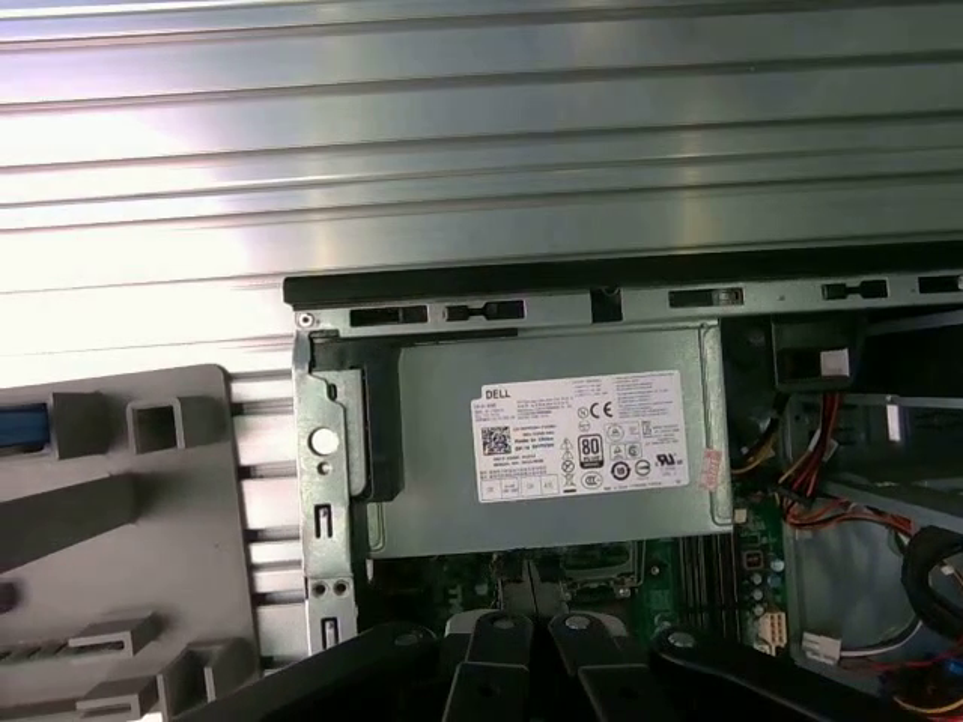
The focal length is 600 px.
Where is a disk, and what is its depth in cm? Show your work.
Location: (18, 427)
Edge pixels: (25, 405), (25, 452)
Span in pixels = 452 − 405 = 47 px
True span ≈ 2.5 cm
Depth = focal length × true span / span in pixels = 600 × 2.5 / 47 = 31.9 cm
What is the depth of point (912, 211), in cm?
38.2
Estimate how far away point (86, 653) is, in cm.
33.6
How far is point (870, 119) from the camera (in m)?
0.382
